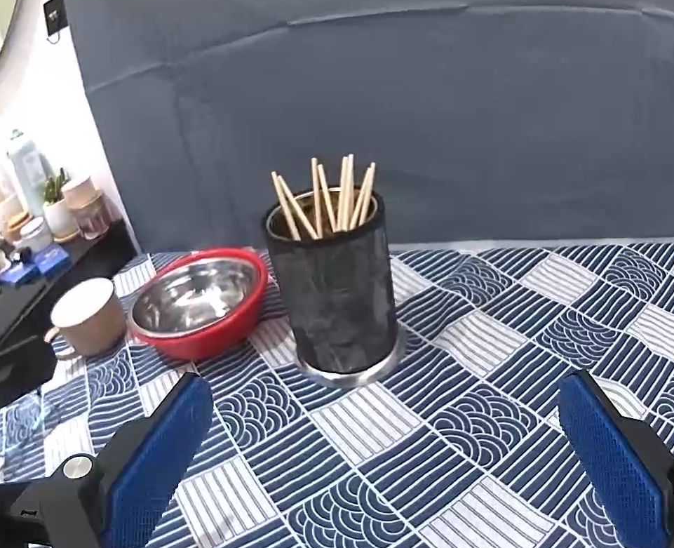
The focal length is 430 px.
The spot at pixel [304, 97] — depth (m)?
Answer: The camera is 0.502 m from the spot at pixel [304, 97].
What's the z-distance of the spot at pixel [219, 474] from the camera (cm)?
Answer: Depth: 34.6 cm.
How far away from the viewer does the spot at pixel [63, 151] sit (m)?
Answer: Around 0.655 m.
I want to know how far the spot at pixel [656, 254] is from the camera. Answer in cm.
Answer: Roughly 45.9 cm.
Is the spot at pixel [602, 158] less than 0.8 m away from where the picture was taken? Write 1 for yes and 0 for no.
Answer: 1
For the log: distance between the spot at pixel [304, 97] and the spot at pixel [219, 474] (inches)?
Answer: Best guess: 16.9 in.
